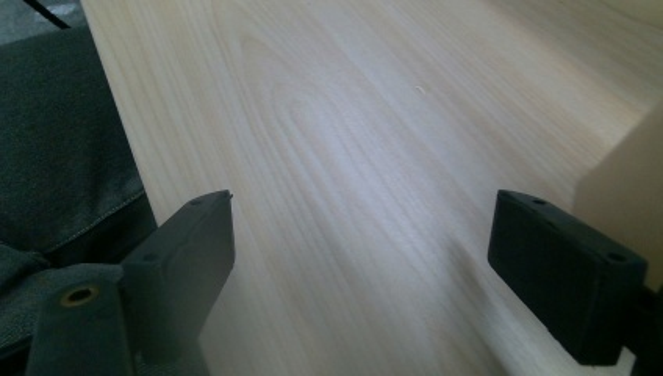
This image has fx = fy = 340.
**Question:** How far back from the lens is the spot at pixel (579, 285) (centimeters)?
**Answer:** approximately 6 centimeters

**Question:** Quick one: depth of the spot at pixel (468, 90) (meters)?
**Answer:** approximately 0.15 meters

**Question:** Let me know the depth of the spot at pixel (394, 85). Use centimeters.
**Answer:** approximately 15 centimeters

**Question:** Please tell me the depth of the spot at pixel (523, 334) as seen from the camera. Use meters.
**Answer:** approximately 0.11 meters

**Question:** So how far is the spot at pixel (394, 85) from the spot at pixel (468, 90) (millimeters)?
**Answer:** approximately 32 millimeters

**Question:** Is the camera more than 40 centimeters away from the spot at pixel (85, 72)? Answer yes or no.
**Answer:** no

